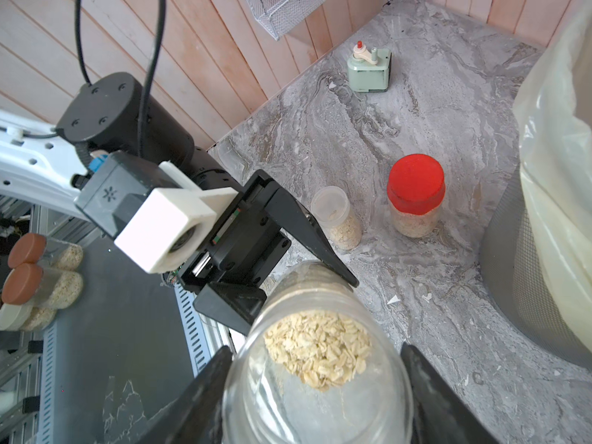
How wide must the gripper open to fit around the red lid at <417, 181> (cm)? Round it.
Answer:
7cm
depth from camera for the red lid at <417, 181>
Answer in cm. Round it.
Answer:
31cm
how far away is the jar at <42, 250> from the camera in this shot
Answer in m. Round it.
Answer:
0.58m
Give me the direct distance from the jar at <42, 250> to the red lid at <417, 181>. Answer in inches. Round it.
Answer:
32in
